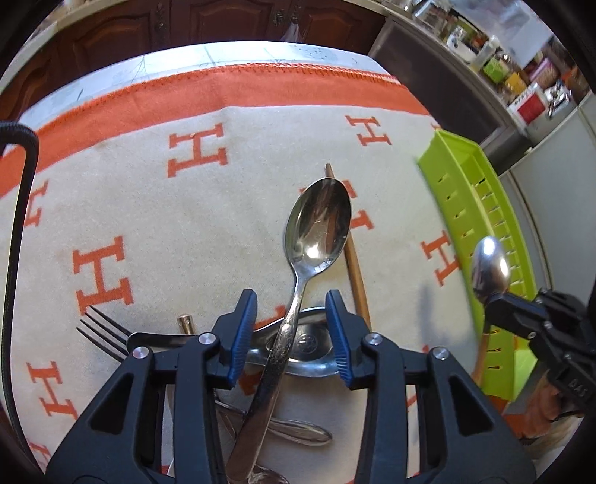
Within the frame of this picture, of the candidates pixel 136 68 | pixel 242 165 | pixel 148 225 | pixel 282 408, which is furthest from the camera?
pixel 136 68

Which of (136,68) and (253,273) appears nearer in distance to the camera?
(253,273)

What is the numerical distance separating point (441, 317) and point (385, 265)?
7.7 cm

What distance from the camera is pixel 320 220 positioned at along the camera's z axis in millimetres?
143

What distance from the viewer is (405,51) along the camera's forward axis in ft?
1.767

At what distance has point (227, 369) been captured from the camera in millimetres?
65

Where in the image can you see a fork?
(104, 328)

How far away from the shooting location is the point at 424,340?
14.5cm

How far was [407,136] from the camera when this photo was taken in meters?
0.241

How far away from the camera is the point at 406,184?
20.2 cm

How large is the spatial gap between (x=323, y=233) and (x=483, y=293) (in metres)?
0.112

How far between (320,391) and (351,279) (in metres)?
0.077

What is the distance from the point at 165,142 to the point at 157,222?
0.071 metres

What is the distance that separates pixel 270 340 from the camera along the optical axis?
4.71 inches

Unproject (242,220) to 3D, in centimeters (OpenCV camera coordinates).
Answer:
(-3.2, -0.8, 14.6)

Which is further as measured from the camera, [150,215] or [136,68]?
[136,68]

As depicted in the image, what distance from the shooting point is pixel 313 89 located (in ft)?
0.745

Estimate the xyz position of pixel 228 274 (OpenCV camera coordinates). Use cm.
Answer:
(-3.8, 2.4, 13.1)

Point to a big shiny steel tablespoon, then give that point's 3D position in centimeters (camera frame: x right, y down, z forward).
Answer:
(317, 227), at (1.6, -0.4, 14.2)
